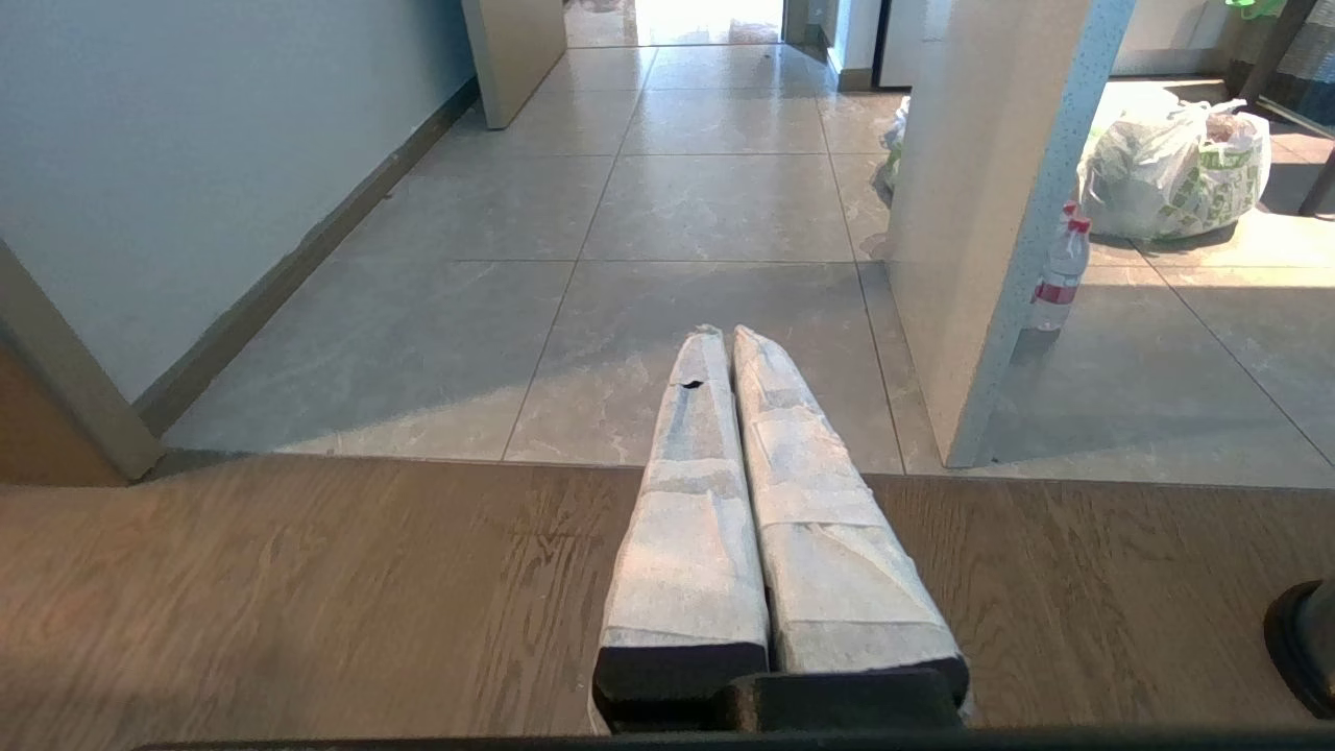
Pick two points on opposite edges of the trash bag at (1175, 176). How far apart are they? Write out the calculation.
True size ≈ 26.6 cm
Edges: (1171, 108), (1179, 237)
Apparent size = √((1179 − 1171)² + (237 − 108)²) = 129 px
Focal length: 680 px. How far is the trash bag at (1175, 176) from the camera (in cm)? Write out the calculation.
Distance = focal length × true size / apparent size = 680 × 26.6 / 129 = 140.2 cm
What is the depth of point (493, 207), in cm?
176.0
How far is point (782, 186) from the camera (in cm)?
178.5
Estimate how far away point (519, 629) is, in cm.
83.5
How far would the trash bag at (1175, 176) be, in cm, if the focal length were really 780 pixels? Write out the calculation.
Distance = focal length × true size / apparent size = 780 × 26.6 / 129 = 160.8 cm
